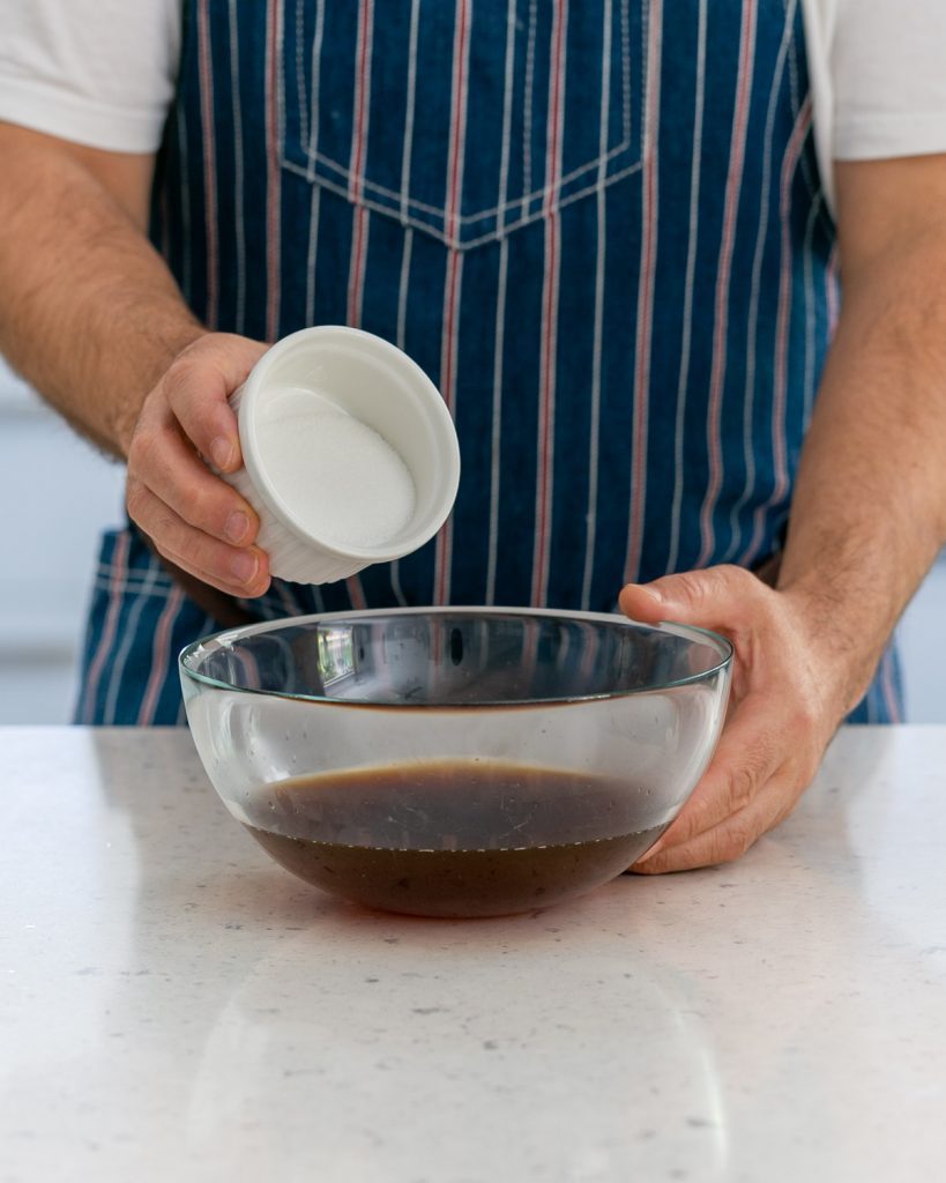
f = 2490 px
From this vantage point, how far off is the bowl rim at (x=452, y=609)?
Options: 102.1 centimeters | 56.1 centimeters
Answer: 102.1 centimeters
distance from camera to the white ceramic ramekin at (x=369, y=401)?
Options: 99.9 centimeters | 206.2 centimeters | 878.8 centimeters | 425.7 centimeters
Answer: 99.9 centimeters
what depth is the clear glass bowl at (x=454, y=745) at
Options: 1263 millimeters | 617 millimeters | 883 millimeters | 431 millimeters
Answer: 883 millimeters
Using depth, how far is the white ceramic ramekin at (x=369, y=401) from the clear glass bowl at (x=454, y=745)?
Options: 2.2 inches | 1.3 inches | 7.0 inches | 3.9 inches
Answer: 7.0 inches
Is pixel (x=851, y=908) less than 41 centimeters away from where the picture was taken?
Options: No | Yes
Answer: No
